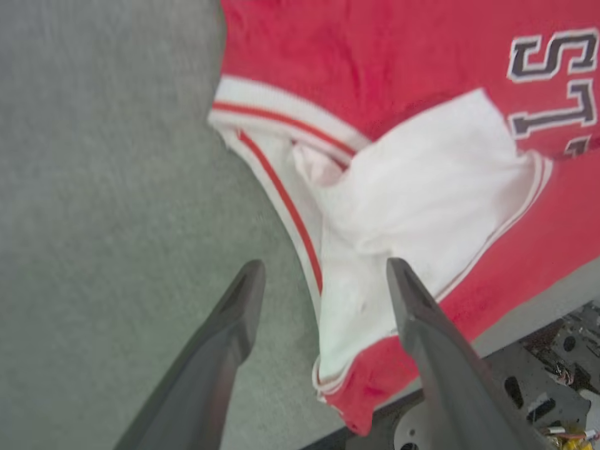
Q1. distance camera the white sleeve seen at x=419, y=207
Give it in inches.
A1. about 6.3 in

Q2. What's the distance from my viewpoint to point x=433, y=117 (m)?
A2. about 0.152 m

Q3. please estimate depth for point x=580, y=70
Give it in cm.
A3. about 17.2 cm

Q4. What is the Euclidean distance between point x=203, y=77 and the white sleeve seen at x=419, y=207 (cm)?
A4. about 12.5 cm

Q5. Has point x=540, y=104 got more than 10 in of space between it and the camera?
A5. no

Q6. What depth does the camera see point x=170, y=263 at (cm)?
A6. about 15.6 cm

